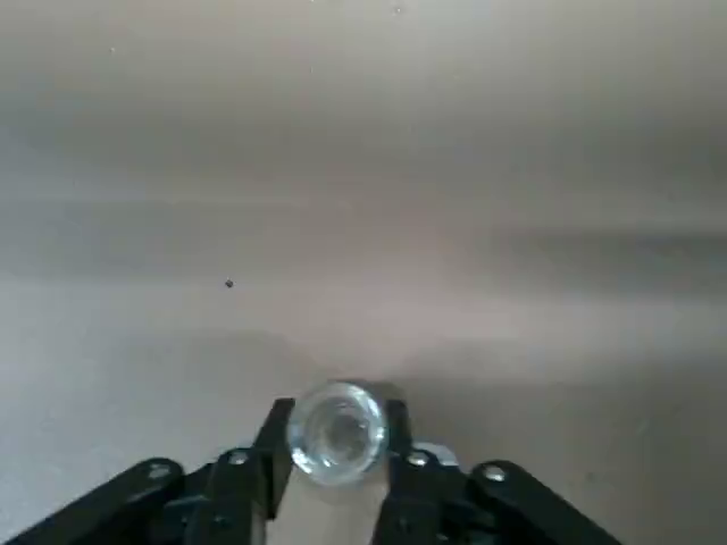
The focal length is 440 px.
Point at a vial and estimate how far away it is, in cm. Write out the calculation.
Position in the image: (335, 430)
Edges: (338, 382), (338, 485)
Apparent size = 485 - 382 = 103 px
Physical size: about 3.0 cm
Depth = focal length * physical size / apparent size = 440 * 3.0 / 103 = 12.8 cm
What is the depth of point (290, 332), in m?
0.19
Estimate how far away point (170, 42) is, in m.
0.23
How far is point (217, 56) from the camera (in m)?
0.23
